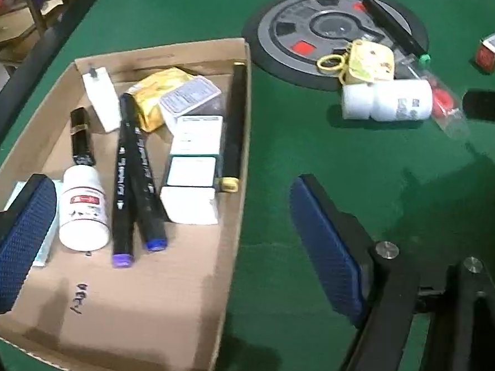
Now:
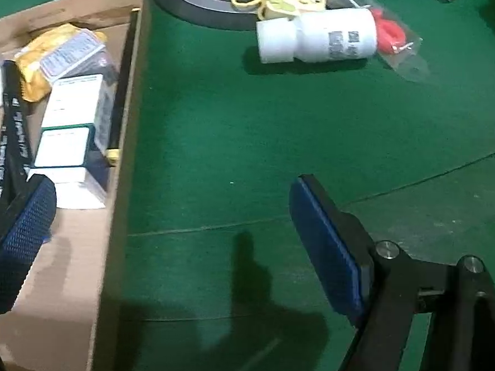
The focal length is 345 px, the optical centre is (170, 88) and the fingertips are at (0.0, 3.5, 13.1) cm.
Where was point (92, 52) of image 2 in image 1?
[210, 96]
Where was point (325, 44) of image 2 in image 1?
[394, 107]
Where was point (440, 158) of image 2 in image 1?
[474, 200]
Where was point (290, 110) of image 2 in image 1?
[364, 157]
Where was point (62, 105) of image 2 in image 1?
[189, 137]
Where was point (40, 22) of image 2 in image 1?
[148, 62]
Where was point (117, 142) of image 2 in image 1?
[236, 172]
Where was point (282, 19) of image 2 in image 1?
[362, 85]
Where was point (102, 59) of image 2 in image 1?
[216, 103]
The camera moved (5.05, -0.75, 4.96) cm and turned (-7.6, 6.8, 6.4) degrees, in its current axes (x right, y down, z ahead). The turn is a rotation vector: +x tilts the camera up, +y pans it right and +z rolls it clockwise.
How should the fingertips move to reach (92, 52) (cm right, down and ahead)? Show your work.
Same point in image 1: (210, 96)
Lens distortion: small
With the camera's turn undone = (210, 96) rotated by (7.6, -6.8, -6.4) degrees = (167, 48)
Parallax in x = 167 - 92 = 75 px
Pixels from centre = 167 - 170 = -3 px
Depth = (focal length * move right - pixels from centre * move ahead) / parallax = (345 * 5.05 - (-3) * 4.96) / 75 = (1742.25 - (-14.88)) / 75 = 1757.13 / 75 = 23.4 cm
Right of the camera = (x - centre x) * depth / focal length = (92 - 170) * 23.4 / 345 = -5.3 cm
Down from the camera = (y - centre y) * depth / focal length = (52 - 88) * 23.4 / 345 = -2.4 cm
From the fingertips = (right, down, depth) - fingertips = (-5.3, -2.4, 23.4) - (0.0, 3.5, 13.1) = (-5.3, -5.9, 10.3) cm
Between the fingers? no
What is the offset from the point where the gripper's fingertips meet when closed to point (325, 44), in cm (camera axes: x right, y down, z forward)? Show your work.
Same point in image 1: (394, 107)
Lens distortion: too large to triangulate
Depth ≈ 19.8 cm
Right of the camera ≈ 9.7 cm
Down from the camera ≈ -2.8 cm
From the fingertips = (right, down, depth) - fingertips = (9.7, -2.8, 19.8) - (0.0, 3.5, 13.1) = (9.7, -6.3, 6.7) cm
Between the fingers? no
